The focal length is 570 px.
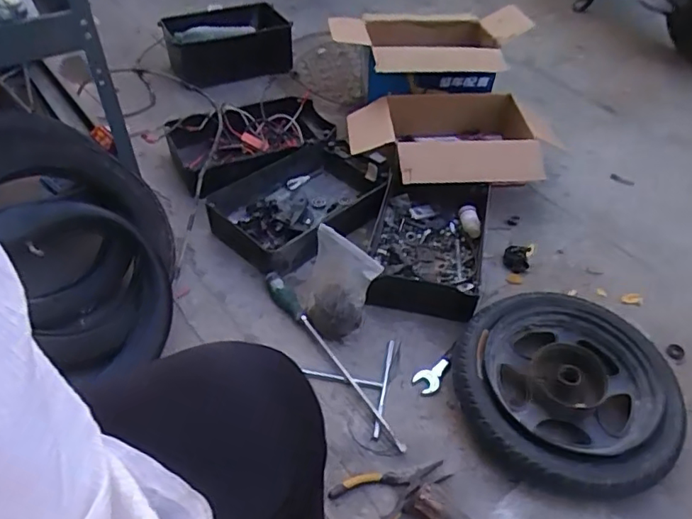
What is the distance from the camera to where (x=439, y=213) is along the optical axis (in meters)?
1.21

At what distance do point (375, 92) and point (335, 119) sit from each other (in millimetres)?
133

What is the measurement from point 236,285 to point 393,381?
1.181 feet

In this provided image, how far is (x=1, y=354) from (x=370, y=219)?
1.04m

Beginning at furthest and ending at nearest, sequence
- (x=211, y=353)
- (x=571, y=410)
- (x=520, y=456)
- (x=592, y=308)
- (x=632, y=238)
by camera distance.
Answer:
(x=632, y=238), (x=592, y=308), (x=571, y=410), (x=520, y=456), (x=211, y=353)

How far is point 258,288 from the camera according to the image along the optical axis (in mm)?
1066

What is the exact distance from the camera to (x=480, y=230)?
1.18m

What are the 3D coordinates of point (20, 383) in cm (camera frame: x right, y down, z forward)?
(-13.6, 5.2, 24.6)

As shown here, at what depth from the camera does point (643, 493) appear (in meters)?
0.78

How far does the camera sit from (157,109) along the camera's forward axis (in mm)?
1610

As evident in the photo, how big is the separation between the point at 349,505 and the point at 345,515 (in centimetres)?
1.4

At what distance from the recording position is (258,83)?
1.67 m

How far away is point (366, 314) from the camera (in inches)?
40.63

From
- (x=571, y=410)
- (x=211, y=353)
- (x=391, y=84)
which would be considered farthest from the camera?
(x=391, y=84)

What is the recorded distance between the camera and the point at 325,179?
51.59 inches

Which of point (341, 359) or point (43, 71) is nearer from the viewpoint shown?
point (341, 359)

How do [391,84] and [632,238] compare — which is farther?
[391,84]

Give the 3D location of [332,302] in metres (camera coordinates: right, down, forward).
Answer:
(-0.021, 0.072, 0.951)

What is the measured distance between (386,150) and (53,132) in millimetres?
624

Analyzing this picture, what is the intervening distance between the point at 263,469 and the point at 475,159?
2.938ft

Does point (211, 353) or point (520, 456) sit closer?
point (211, 353)

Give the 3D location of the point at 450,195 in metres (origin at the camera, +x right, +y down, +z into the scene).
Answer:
(0.224, -0.137, 1.202)

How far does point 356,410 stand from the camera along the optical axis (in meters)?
0.89
